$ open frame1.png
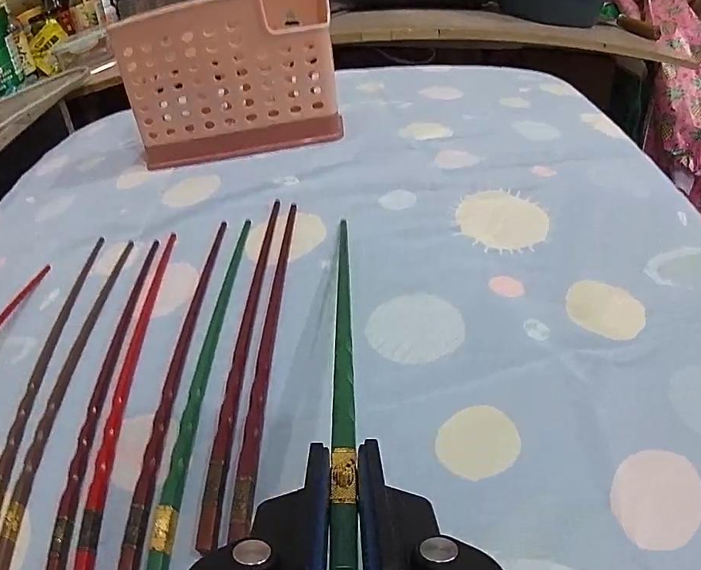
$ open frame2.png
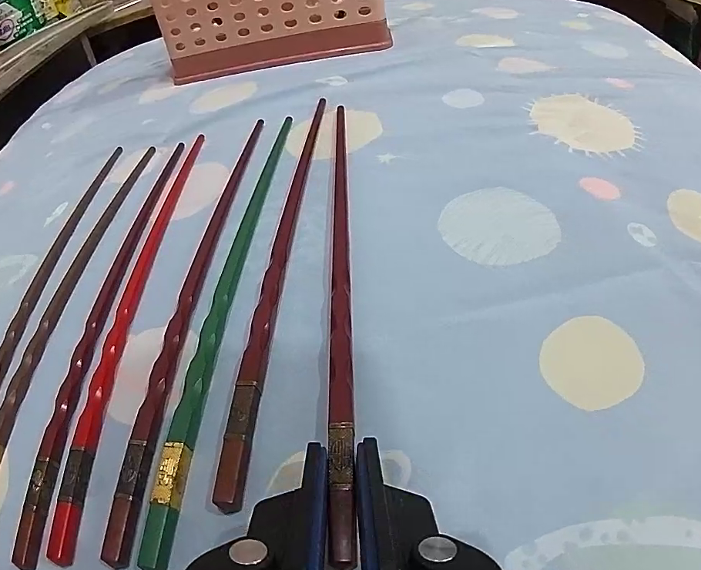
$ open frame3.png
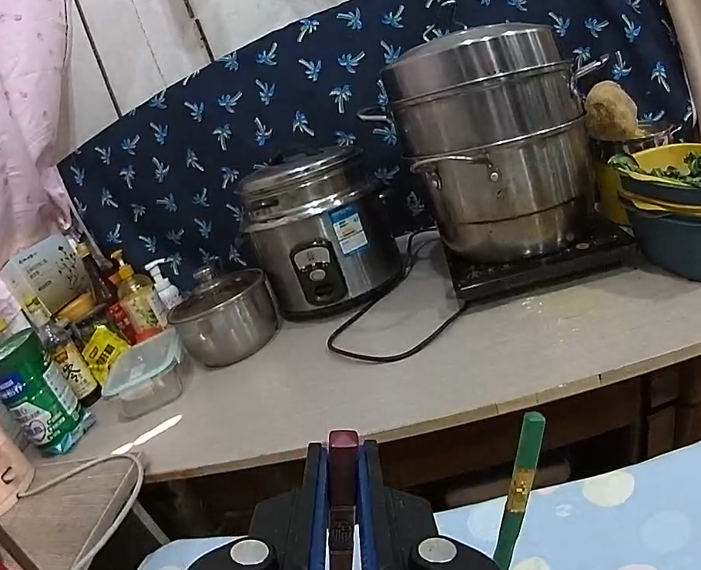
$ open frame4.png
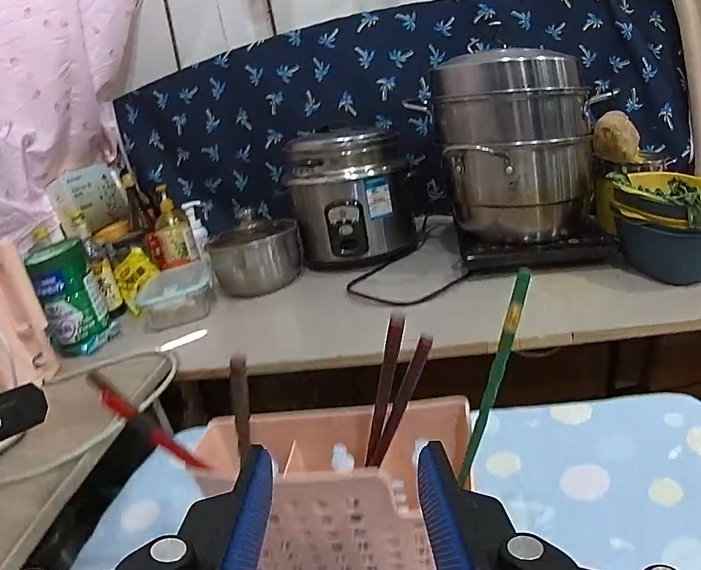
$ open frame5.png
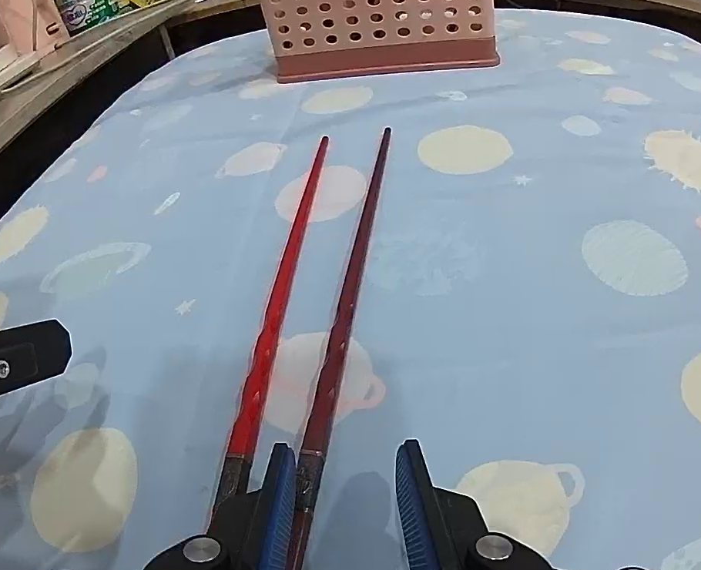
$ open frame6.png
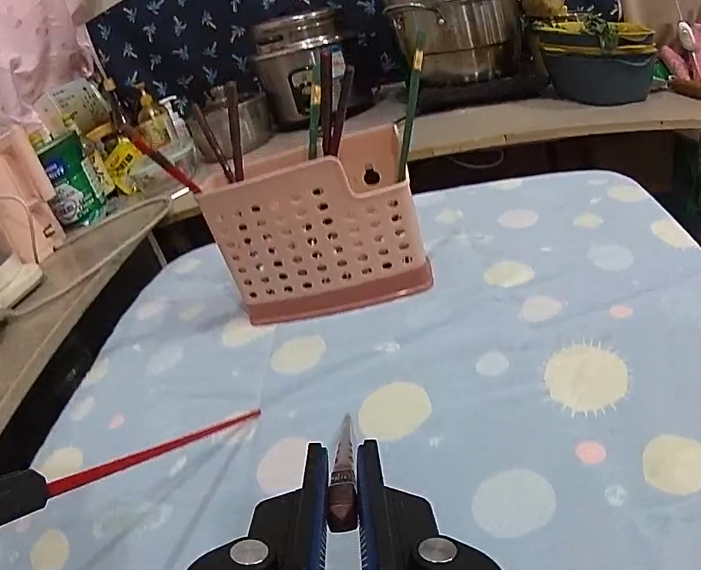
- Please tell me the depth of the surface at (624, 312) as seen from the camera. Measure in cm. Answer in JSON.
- {"result_cm": 33.6}
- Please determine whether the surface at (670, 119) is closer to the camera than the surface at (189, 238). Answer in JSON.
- {"result": true}
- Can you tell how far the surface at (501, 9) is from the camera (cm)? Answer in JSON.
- {"result_cm": 77.1}
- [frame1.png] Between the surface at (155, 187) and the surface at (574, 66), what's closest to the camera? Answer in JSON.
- {"result": "surface at (155, 187)"}
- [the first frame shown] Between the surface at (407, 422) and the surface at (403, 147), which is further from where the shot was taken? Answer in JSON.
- {"result": "surface at (403, 147)"}
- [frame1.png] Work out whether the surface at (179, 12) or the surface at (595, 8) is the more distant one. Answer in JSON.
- {"result": "surface at (595, 8)"}
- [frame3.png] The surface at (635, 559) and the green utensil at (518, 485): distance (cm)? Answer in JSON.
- {"result_cm": 22.4}
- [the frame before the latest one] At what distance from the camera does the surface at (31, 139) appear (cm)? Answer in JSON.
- {"result_cm": 40.5}
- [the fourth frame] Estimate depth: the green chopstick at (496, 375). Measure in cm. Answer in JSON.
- {"result_cm": 28.3}
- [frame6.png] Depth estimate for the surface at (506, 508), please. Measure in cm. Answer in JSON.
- {"result_cm": 23.6}
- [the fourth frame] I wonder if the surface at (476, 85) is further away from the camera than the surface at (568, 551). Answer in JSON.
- {"result": true}
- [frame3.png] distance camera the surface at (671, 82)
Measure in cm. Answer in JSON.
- {"result_cm": 71.1}
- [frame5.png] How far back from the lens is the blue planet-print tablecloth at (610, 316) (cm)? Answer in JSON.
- {"result_cm": 15.8}
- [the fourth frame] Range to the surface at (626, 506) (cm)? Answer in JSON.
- {"result_cm": 32.7}
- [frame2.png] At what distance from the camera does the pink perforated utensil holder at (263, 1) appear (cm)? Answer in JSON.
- {"result_cm": 31.4}
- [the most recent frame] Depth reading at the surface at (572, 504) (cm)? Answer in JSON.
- {"result_cm": 22.5}
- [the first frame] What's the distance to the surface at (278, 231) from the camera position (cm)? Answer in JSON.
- {"result_cm": 30.6}
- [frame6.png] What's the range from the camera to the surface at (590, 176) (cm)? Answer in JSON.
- {"result_cm": 56.5}
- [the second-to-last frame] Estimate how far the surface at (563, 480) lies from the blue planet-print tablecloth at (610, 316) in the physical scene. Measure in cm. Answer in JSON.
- {"result_cm": 6.8}
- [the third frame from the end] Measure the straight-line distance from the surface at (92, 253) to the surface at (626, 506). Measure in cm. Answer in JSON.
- {"result_cm": 100.5}
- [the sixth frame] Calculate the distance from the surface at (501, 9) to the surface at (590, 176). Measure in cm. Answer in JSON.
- {"result_cm": 43.5}
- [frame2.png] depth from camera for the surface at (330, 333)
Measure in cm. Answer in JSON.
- {"result_cm": 15.6}
